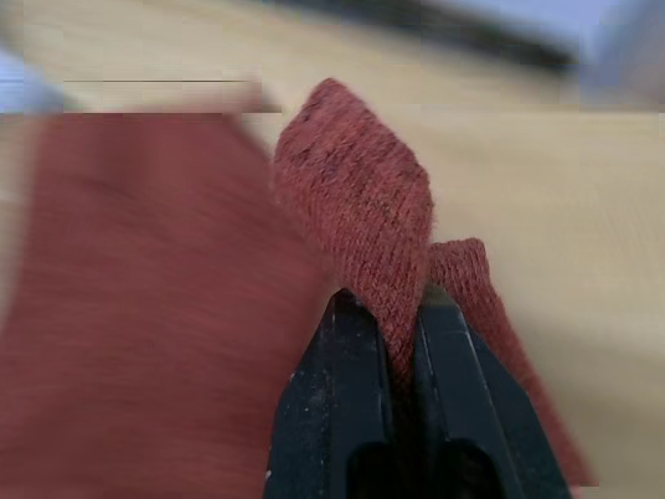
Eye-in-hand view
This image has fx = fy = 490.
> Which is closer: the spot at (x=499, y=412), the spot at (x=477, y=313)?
the spot at (x=499, y=412)
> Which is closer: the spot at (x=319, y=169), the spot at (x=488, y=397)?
the spot at (x=488, y=397)
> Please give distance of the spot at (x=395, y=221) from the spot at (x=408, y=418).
3.0 cm
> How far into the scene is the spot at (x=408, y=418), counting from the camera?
6.8 cm
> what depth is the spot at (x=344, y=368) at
6.5 cm
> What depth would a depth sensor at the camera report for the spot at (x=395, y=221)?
7.8 cm
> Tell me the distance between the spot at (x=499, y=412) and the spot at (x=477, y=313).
3.8 cm
